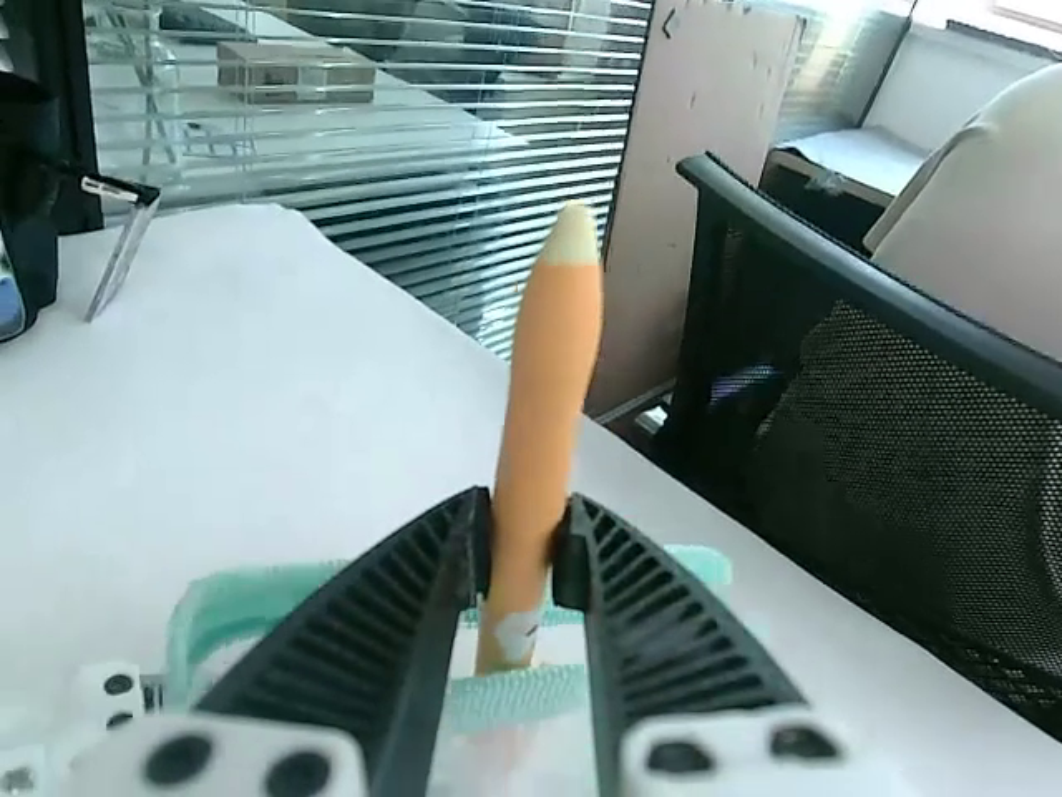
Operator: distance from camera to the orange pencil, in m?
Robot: About 0.12 m.
